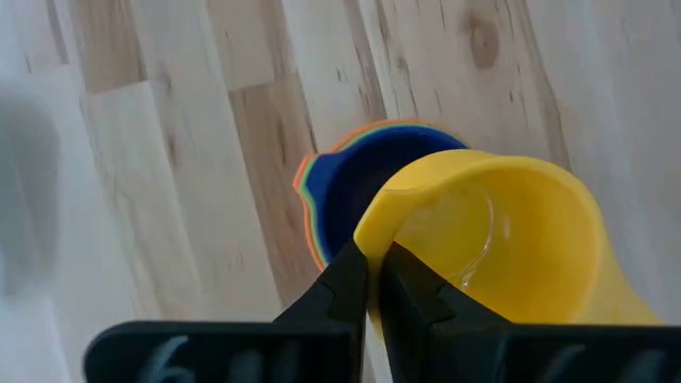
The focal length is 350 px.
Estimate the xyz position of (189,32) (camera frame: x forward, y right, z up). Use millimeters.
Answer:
(204, -91, 97)

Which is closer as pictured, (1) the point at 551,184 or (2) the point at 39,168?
(1) the point at 551,184

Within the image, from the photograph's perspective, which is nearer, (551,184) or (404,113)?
(551,184)

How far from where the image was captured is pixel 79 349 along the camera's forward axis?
20.7cm

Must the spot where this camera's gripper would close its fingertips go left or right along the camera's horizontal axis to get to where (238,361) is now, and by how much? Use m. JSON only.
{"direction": "left", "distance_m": 0.021}

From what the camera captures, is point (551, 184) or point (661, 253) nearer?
point (551, 184)

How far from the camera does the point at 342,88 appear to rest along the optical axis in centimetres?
20.4

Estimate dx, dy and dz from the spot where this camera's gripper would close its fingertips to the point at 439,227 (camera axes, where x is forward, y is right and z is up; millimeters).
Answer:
(18, 26, 7)

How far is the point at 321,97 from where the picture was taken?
0.20 m

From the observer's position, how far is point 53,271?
0.678 ft

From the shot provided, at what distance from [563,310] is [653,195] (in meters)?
0.15

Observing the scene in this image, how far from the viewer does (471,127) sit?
20.4cm

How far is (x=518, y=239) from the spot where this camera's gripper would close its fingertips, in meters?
0.06

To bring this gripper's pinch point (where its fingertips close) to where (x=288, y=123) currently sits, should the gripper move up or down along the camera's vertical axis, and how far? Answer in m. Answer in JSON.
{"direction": "up", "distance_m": 0.061}

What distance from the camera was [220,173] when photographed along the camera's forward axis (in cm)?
20.5

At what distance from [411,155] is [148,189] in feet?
0.52

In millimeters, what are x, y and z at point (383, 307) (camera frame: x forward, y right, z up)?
(90, 11, -30)

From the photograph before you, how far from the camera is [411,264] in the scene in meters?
0.09

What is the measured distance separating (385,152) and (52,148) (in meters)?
0.20

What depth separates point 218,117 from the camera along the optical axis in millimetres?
205

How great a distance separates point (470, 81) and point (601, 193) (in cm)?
10.3

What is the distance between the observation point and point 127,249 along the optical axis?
206mm

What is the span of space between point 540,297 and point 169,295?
0.641ft

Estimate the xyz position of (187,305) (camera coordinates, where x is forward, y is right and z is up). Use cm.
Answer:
(20.6, -9.3, -6.7)

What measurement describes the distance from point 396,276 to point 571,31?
8.24 inches
